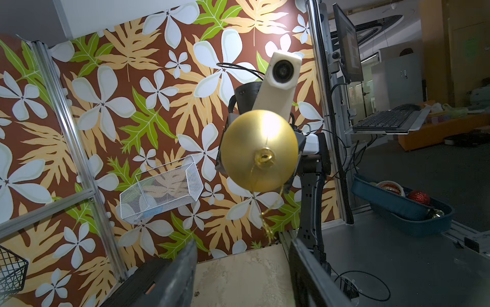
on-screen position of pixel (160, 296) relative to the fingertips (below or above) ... Below.
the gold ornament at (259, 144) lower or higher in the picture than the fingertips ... Higher.
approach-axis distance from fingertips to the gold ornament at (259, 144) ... 3.6cm.
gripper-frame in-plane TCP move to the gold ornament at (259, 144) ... 1.0cm right, then 4.3cm up.
